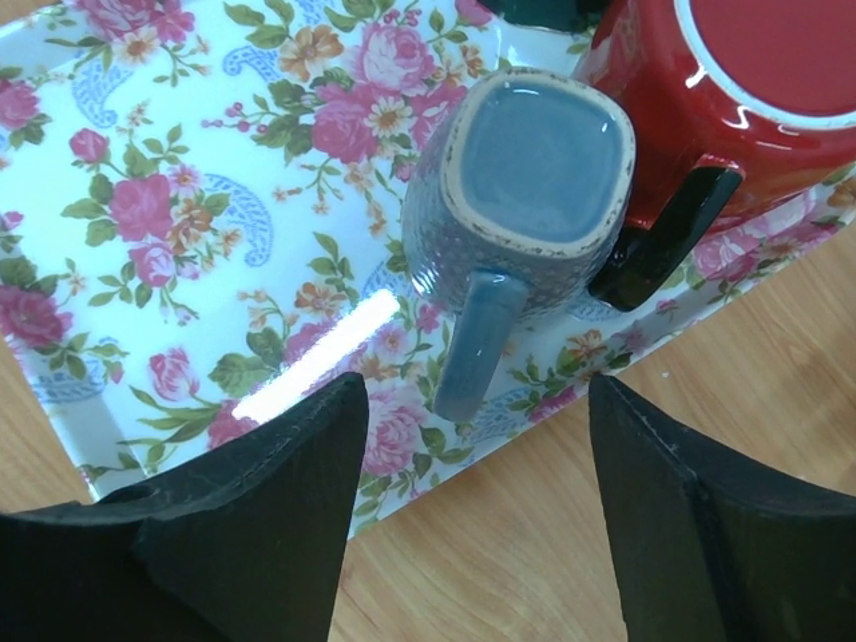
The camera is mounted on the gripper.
Which side of the grey-blue mug at (512, 214), left or right from the camera's view, can a gripper come in from sideways with no risk of bumping the red mug at (764, 87)?
(a) left (b) right
a

If a bug swapped left and right in a detector, which object would it wrongly call the right one, the grey-blue mug at (512, 214) or the red mug at (764, 87)?
(a) the grey-blue mug (b) the red mug
a

To set a sponge in the same half of the image as the part of the floral tray at (169, 143), should the robot put it in the right or left half?
(a) left (b) right
a

